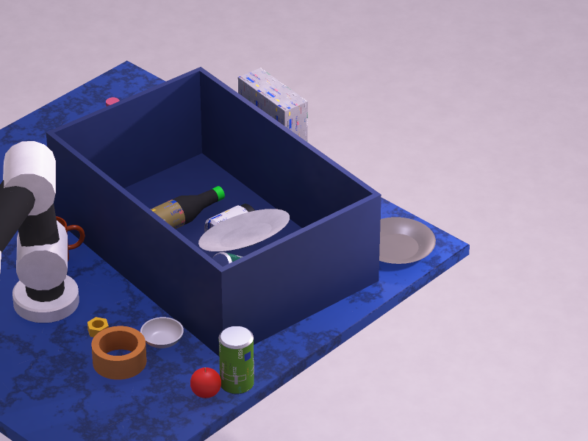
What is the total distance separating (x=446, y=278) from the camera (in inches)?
232.07

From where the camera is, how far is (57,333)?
4.383 metres

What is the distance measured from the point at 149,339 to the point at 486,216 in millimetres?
1955

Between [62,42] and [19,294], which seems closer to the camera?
[19,294]

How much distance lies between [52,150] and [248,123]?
0.420 m

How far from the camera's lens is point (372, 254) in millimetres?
4461

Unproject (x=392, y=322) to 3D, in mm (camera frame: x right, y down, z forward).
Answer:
(256, 266, 5746)

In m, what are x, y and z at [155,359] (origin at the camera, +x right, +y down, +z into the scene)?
(-0.272, 0.272, 4.320)

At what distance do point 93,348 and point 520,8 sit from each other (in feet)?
10.121

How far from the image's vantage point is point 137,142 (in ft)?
15.517

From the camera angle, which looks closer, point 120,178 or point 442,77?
point 120,178

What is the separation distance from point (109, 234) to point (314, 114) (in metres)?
2.091

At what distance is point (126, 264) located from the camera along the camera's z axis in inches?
177.08

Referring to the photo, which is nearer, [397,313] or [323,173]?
[323,173]

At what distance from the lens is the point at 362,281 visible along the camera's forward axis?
14.712 ft

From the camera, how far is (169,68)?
671.7cm

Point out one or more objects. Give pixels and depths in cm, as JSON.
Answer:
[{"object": "plate", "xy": [244, 230], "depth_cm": 450.3}, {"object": "bowl", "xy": [162, 332], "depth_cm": 437.9}]

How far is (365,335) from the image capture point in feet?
18.711
